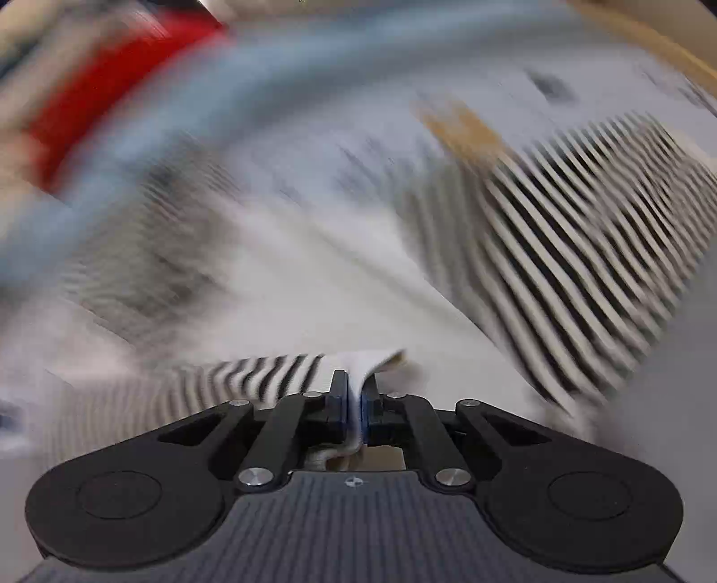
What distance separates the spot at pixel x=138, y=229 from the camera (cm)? 36.8 centimetres.
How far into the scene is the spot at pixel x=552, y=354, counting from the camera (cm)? 18.1 centimetres.
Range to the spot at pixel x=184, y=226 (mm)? 349 millimetres.
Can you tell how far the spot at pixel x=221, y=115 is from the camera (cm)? 49.8 centimetres.
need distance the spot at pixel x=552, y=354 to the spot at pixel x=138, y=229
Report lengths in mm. 467 millimetres.
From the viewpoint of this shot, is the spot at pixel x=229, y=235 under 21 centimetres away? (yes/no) No.
